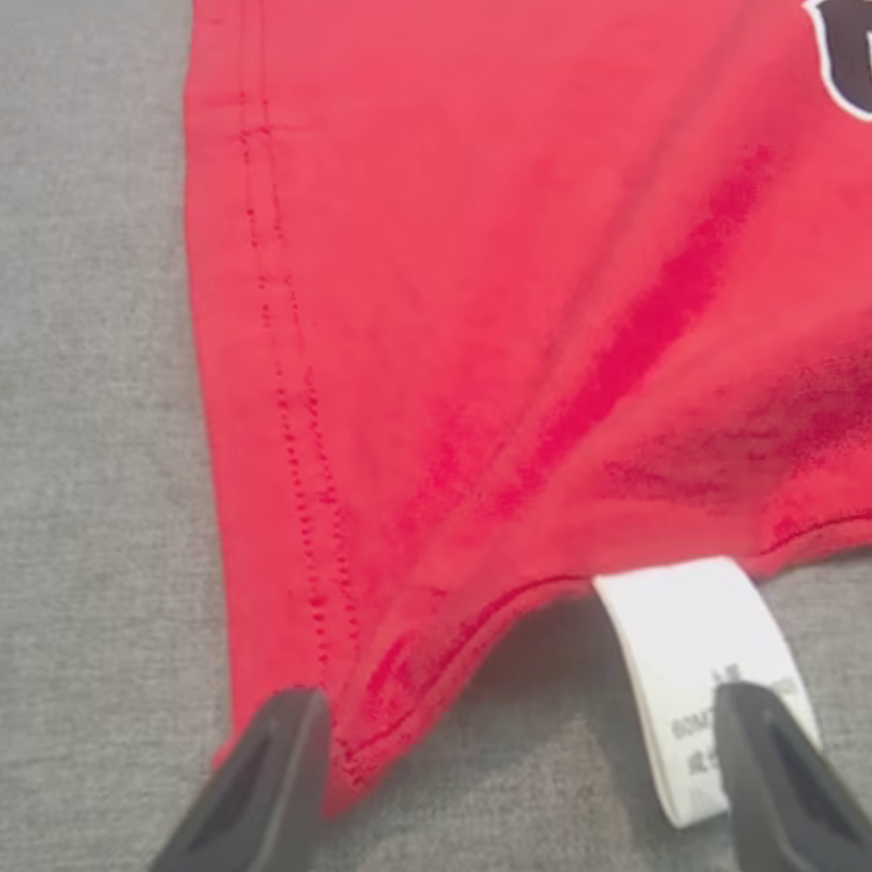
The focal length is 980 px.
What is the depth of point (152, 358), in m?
0.172
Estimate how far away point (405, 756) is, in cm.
13.3
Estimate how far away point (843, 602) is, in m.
0.144
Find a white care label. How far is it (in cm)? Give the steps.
Pixel: (687, 661)
Edge pixels: (637, 705), (794, 658)
Size in pixels = sqrt((794 - 637)^2 + (705 - 658)^2) = 164 px
Physical size ≈ 2.1 cm
Depth = focal length * physical size / size in pixels = 980 * 2.1 / 164 = 12.5 cm
